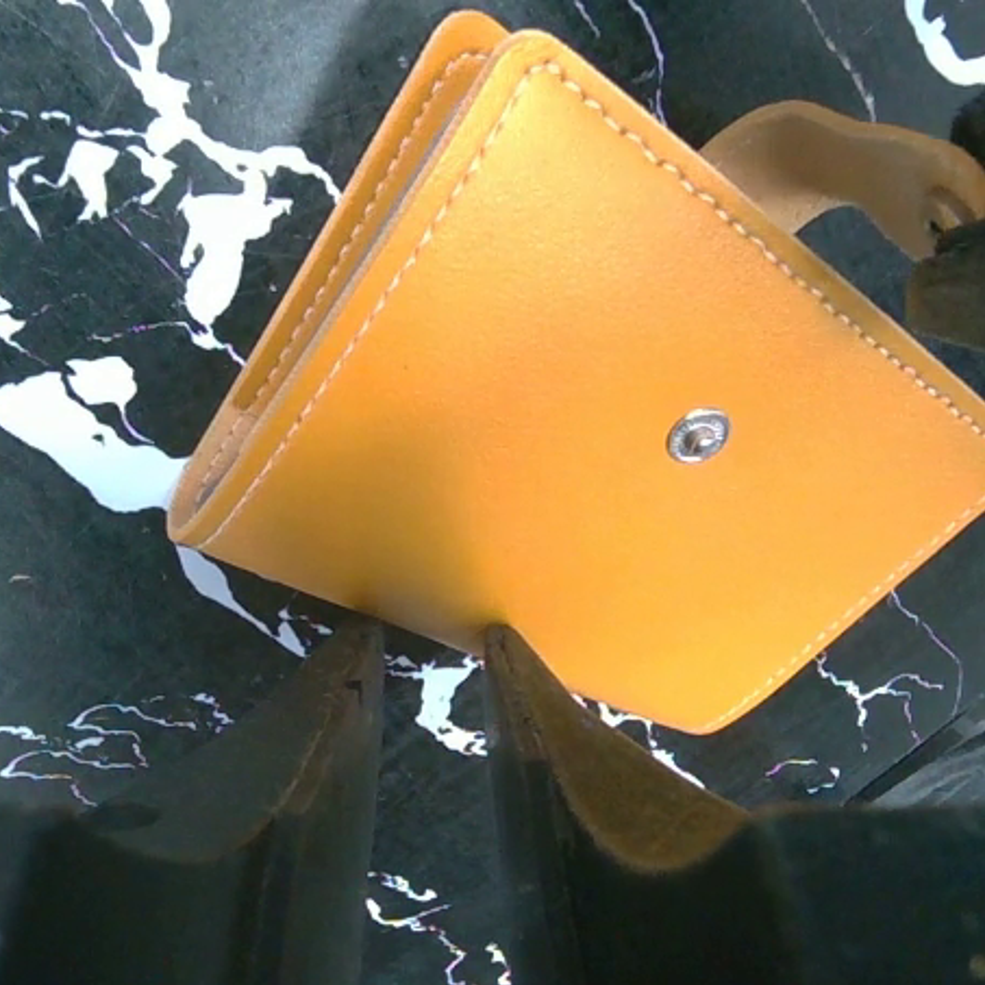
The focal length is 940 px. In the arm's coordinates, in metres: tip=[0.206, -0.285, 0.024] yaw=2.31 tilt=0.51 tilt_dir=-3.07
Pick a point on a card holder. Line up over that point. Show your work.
Card holder: at (583, 429)
Where the gripper would land: (426, 642)
Error right in the picture ≈ 0.017 m
Error up in the picture ≈ 0.040 m
Picture right, in the arm's axes = (cos(yaw), sin(yaw)) = (cos(2.31), sin(2.31)) = (-0.674, 0.739)
Picture up, in the arm's axes = (-sin(yaw), cos(yaw)) = (-0.739, -0.674)
Move = error right × picture right + error up × picture up = 0.017 × (-0.674, 0.739) + 0.040 × (-0.739, -0.674) = (-0.041, -0.014) m
New position = tip + move = (0.206, -0.285) + (-0.041, -0.014) = (0.165, -0.299) m
Distance to move = √((-0.041)² + (-0.014)²) = 0.043 m
Lined up already (within 0.02 m)? 0.043 ≥ 0.02, so no
